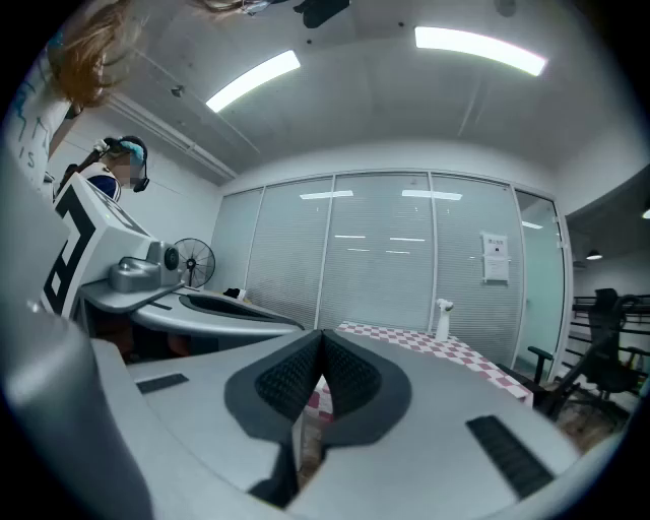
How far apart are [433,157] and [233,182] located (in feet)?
10.155

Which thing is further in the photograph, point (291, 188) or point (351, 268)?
point (291, 188)

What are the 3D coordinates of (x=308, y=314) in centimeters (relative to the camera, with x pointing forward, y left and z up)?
(154.4, 19.5, -59.4)

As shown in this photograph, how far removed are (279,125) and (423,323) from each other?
127.24 inches

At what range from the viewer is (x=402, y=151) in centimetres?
145.3

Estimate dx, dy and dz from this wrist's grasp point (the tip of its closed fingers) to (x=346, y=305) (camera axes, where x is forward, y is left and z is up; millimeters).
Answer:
(1326, -200, -405)

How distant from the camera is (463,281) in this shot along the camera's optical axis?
3.626ft

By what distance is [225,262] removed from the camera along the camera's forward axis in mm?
2083

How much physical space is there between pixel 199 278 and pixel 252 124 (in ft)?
8.620

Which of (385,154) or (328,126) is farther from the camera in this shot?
(328,126)

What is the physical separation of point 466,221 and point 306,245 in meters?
1.671

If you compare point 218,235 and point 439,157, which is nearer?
point 439,157

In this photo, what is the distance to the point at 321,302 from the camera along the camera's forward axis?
1.521m

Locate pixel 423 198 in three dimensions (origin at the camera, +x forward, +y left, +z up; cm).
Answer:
(133.0, -96.2, 59.4)

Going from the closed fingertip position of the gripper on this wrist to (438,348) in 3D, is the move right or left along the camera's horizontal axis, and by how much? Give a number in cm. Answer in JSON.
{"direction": "right", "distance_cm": 72.4}

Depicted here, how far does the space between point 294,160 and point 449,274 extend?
233.3 cm

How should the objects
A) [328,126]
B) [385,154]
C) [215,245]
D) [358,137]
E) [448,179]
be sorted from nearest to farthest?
1. [448,179]
2. [385,154]
3. [358,137]
4. [328,126]
5. [215,245]

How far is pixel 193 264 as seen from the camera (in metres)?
1.904

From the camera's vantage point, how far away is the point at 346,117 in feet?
5.592

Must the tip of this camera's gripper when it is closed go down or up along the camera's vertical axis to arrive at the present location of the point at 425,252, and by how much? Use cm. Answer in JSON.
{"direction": "up", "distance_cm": 10.3}

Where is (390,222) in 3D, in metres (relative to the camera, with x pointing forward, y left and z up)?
(1.410, -0.620, 0.340)

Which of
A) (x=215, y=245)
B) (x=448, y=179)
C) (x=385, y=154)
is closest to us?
(x=448, y=179)

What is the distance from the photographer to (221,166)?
203.6cm

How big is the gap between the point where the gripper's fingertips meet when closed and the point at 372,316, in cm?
139.3

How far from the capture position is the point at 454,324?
1.075 metres

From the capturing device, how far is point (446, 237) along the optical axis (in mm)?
1208

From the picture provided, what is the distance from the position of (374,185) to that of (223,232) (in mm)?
2329
